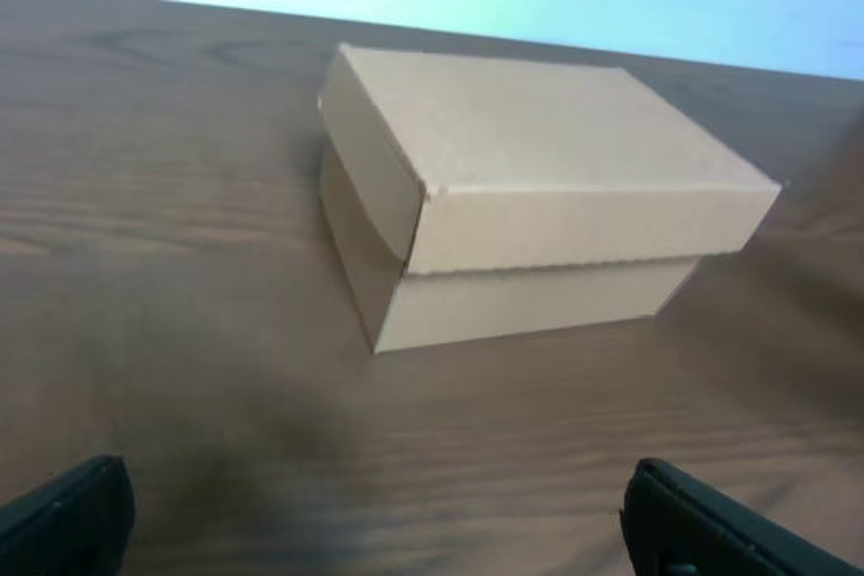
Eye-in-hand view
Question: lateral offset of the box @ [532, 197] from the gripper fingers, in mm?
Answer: Right: 65 millimetres.

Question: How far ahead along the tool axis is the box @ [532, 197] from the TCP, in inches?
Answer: 6 inches.

